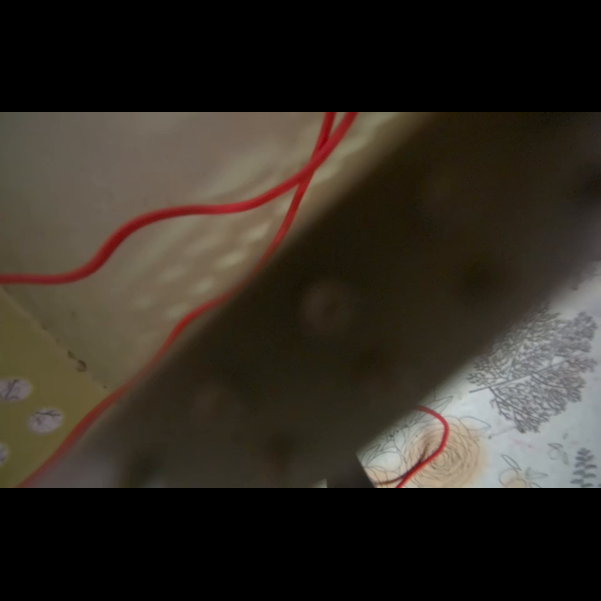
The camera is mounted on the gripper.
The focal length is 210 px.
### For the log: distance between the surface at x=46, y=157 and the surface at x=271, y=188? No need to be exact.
Roughly 9cm.

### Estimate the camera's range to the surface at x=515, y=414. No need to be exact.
Roughly 10cm.

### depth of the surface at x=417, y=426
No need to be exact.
Roughly 10cm.

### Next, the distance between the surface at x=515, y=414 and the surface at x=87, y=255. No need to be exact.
Roughly 20cm.

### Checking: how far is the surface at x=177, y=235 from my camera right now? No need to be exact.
Roughly 9cm.

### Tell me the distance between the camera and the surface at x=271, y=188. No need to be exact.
Roughly 8cm.

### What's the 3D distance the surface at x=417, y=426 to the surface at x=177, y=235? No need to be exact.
Roughly 14cm.

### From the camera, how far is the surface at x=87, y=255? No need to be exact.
Roughly 9cm.

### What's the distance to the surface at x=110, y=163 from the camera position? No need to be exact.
Roughly 8cm.

